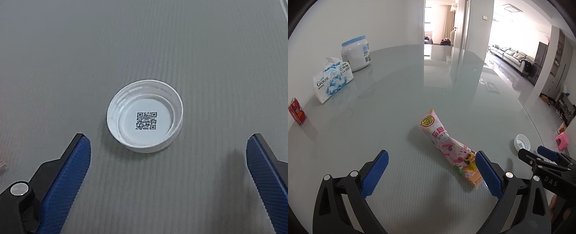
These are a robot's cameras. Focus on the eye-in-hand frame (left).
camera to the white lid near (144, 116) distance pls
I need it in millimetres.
136mm

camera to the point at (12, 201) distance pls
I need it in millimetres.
72mm

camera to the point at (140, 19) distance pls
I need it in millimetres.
185mm

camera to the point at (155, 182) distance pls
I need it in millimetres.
126mm

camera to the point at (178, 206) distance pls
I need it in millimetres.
118mm

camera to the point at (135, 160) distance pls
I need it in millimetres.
134mm

